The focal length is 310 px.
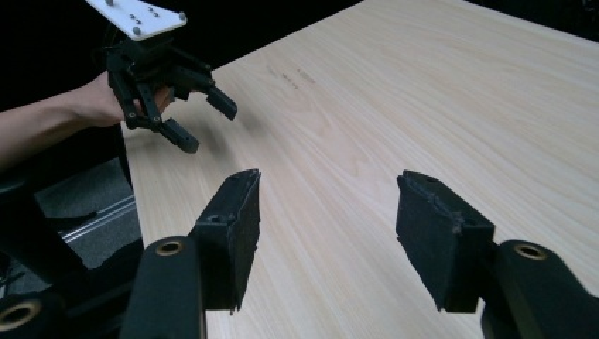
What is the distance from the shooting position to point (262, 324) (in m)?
0.258

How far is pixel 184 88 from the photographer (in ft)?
1.213

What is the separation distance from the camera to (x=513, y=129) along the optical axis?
328 mm

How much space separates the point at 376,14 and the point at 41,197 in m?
1.736

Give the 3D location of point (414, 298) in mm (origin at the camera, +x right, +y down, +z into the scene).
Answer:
(93, 103, 245)

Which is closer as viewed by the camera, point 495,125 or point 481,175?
point 481,175

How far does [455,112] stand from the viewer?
360mm

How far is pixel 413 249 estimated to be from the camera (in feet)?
0.303

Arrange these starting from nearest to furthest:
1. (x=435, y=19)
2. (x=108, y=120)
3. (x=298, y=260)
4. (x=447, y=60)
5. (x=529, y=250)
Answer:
(x=529, y=250), (x=298, y=260), (x=108, y=120), (x=447, y=60), (x=435, y=19)

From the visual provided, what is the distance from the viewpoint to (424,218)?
0.085m

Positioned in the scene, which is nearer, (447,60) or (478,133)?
(478,133)

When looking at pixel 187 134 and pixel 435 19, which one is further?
pixel 435 19

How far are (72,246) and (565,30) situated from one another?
2.134 m

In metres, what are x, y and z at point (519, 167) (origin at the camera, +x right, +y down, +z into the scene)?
(0.216, -0.003, 0.298)

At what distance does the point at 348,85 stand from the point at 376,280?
0.905ft

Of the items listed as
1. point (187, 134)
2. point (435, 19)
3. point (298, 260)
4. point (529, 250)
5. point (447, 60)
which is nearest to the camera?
point (529, 250)

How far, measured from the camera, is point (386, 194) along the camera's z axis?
0.310m

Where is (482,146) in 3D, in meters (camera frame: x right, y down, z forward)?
(0.194, -0.026, 0.322)

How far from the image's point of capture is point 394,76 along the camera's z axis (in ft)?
1.391

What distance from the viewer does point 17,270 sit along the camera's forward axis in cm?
124.4

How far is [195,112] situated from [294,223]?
0.267 metres

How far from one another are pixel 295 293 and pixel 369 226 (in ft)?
0.300

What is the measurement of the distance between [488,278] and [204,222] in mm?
67
